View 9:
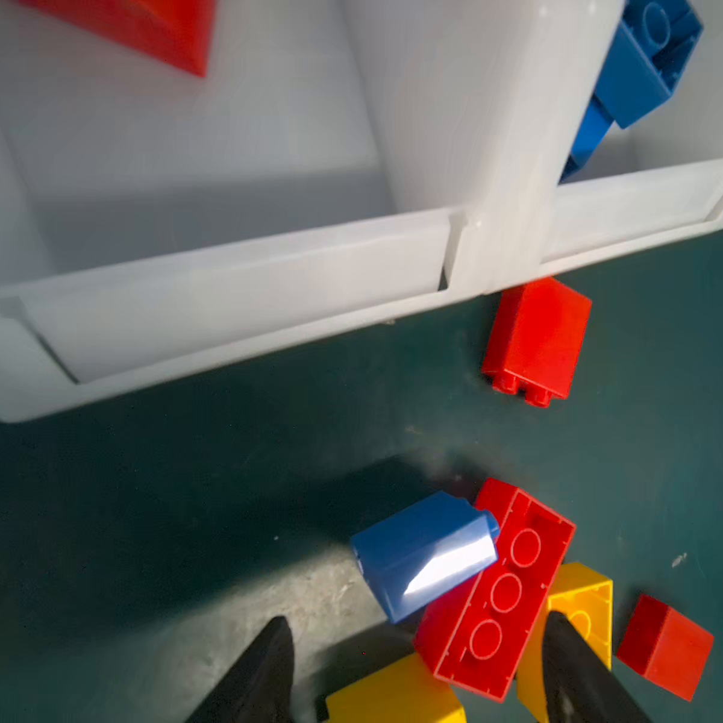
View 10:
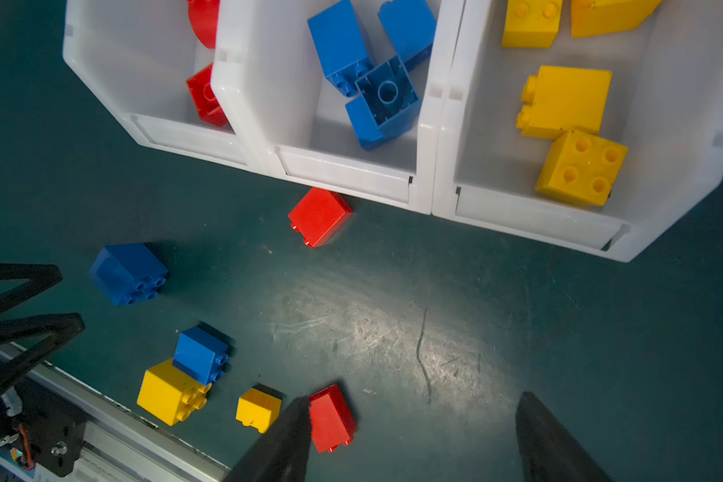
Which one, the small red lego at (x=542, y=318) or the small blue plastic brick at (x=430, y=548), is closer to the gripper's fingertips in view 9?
small blue plastic brick
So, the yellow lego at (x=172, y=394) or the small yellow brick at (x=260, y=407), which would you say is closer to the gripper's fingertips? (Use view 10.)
small yellow brick
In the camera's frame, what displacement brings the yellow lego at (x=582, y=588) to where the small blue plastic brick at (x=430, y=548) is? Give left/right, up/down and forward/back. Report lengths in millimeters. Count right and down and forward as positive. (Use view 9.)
-59, -26, -32
